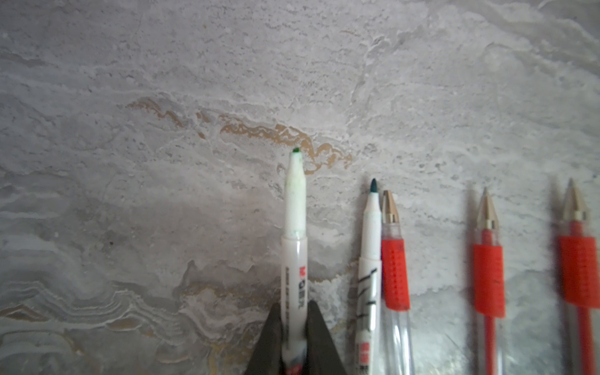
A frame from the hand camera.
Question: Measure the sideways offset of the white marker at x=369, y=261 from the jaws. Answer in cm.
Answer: Right by 3.4 centimeters.

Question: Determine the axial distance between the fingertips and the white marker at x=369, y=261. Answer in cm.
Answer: 1.1 centimeters.

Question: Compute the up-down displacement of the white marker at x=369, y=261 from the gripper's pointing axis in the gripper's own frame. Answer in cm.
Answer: Up by 1.8 centimeters.

